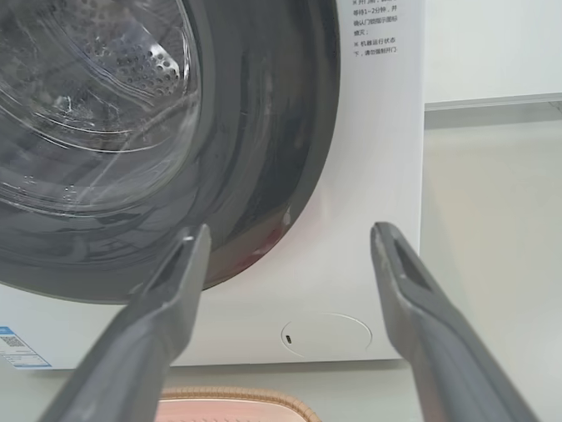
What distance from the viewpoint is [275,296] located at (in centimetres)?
47.8

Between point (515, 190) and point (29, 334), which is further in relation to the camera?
point (515, 190)

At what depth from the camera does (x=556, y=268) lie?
0.626 meters

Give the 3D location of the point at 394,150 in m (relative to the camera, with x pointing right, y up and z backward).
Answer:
(0.098, 0.052, -0.350)

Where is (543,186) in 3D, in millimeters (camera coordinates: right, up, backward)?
(529, 50, -792)

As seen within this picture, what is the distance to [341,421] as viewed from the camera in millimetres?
505

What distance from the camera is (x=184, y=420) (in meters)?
0.454

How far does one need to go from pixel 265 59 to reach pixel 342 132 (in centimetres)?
9.0

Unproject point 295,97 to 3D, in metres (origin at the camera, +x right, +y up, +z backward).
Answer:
(0.011, 0.084, -0.304)

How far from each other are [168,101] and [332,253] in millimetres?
219

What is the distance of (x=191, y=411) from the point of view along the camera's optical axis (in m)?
0.447

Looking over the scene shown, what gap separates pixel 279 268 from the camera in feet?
1.477

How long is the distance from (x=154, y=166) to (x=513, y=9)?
800 millimetres

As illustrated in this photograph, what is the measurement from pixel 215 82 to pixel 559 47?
856mm

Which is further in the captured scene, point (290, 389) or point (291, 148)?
point (290, 389)

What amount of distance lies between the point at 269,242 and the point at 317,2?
209 millimetres

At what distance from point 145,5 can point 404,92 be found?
21.2 cm

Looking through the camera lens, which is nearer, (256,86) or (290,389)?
(256,86)

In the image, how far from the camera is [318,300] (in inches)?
18.90

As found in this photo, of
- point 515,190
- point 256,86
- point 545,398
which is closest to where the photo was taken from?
point 256,86

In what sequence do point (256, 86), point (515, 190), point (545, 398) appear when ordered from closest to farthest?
point (256, 86), point (545, 398), point (515, 190)

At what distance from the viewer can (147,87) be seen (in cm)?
37.3

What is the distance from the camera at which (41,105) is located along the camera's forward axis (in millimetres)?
403
